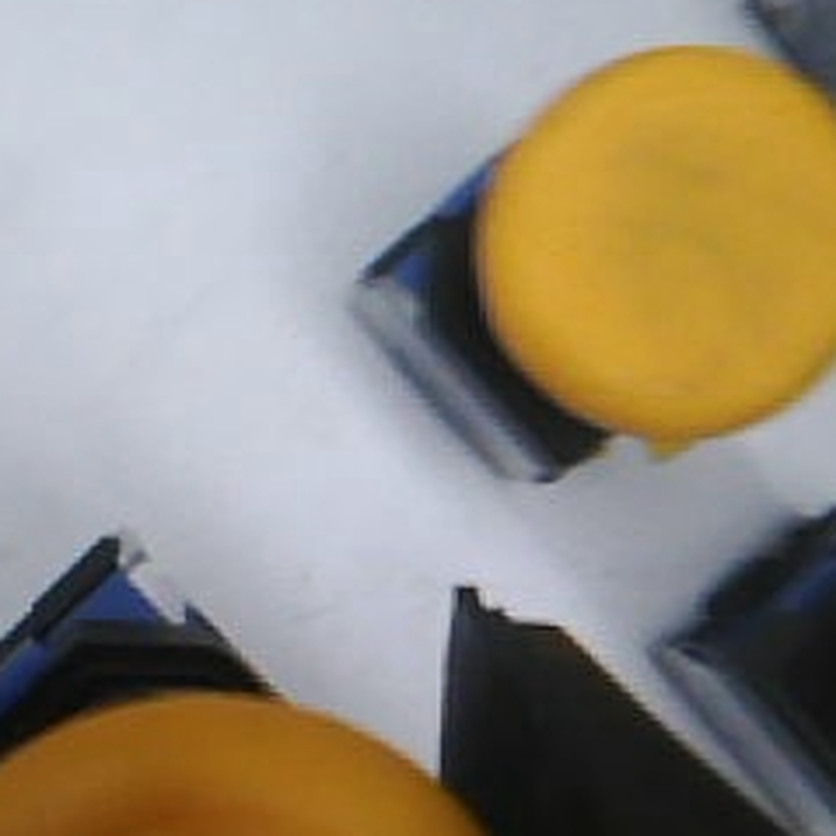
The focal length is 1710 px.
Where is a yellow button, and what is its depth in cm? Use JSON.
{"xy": [680, 229], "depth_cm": 16.0}
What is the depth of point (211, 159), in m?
0.236
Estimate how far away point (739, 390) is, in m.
0.160
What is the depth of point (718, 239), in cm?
16.1
